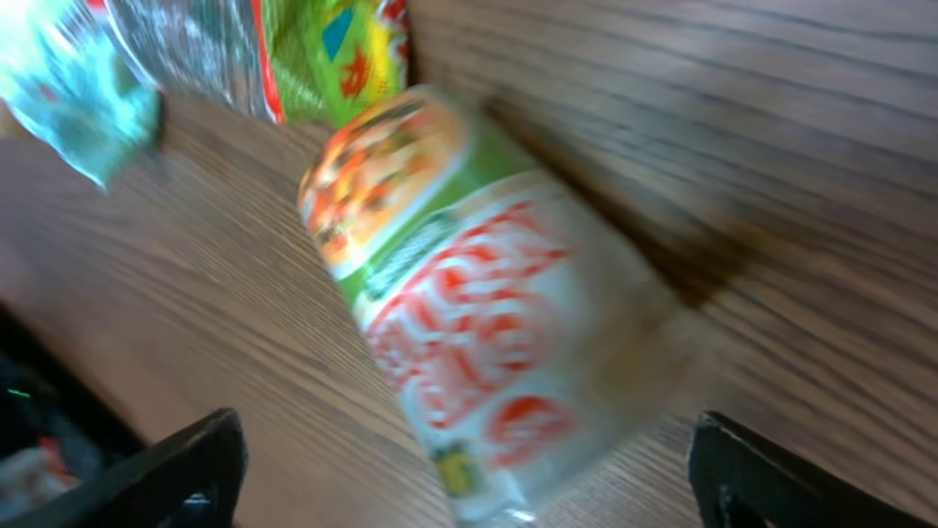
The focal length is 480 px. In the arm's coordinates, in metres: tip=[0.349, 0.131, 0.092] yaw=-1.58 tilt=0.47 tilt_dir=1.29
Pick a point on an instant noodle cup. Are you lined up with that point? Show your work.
Instant noodle cup: at (513, 305)
Spot straight below the gripper: (501, 387)
Gap right in the picture: about 0.000 m
Gap up in the picture: about 0.018 m
Picture right, in the arm's axes = (cos(yaw), sin(yaw)) = (cos(-1.58), sin(-1.58)) = (-0.009, -1.000)
Picture up, in the arm's axes = (-sin(yaw), cos(yaw)) = (1.000, -0.009)
Move = gap right * picture right + gap up * picture up = 0.000 * (-0.009, -1.000) + 0.018 * (1.000, -0.009) = (0.018, 0.000) m
Goal = tip + move = (0.349, 0.131) + (0.018, 0.000) = (0.367, 0.131) m
Length of the move = sqrt(0.018^2 + 0.000^2) = 0.018 m
Lined up (within 0.02 m)? 0.018 < 0.02, so yes
